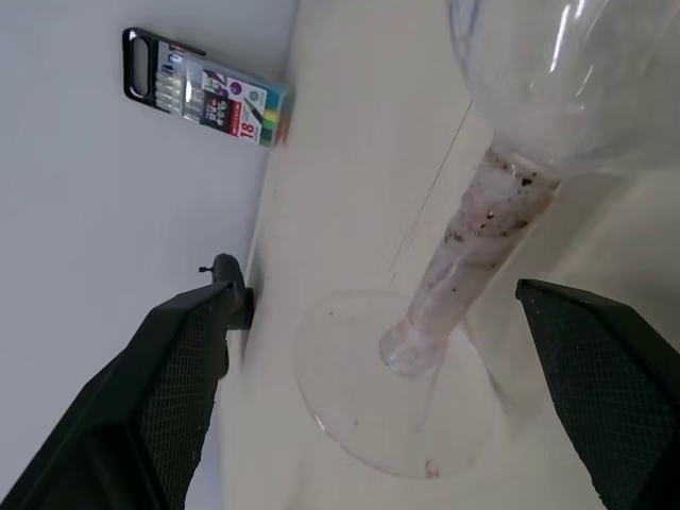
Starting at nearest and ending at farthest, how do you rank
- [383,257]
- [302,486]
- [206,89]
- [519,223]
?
[519,223]
[383,257]
[302,486]
[206,89]

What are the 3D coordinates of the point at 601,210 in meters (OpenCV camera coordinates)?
(0.067, -0.011, 0.105)

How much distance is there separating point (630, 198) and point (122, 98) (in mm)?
552

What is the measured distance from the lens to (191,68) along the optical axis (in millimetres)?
454

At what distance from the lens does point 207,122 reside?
479 millimetres

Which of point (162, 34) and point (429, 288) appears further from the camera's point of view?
point (162, 34)

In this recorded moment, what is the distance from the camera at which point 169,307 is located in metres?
0.076

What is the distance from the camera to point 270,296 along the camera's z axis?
19.42 inches

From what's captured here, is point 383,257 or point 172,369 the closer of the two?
point 172,369

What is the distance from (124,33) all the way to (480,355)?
0.497 meters

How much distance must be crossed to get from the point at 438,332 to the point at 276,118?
378 mm

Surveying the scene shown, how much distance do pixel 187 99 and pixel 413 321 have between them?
0.436m

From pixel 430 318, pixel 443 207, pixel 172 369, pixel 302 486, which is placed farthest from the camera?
pixel 302 486

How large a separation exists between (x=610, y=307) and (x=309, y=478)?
28.6cm

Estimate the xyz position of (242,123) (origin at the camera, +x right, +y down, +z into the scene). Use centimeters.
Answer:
(-10.5, -14.5, 46.6)

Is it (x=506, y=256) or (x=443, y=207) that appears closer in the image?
(x=506, y=256)

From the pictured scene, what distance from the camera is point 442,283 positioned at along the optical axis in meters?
0.119

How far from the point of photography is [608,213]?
10.3 cm

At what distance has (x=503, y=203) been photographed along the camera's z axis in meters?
0.096

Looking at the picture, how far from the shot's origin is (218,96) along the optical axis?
457 mm

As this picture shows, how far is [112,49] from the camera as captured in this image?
47.1 cm

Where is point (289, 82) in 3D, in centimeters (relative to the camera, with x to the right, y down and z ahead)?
(-5.5, -20.0, 48.7)

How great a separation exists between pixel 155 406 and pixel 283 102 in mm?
437
